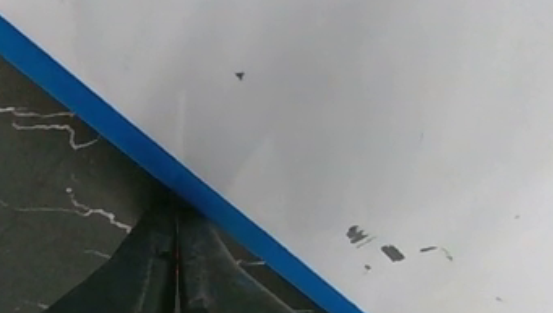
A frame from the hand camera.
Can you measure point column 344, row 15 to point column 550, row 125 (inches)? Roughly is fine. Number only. 2
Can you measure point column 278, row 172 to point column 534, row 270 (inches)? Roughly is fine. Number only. 3
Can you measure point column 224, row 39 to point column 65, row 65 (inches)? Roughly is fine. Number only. 1
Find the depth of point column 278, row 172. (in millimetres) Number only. 139
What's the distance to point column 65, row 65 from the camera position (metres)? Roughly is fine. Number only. 0.12
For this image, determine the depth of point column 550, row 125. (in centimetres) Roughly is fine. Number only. 14
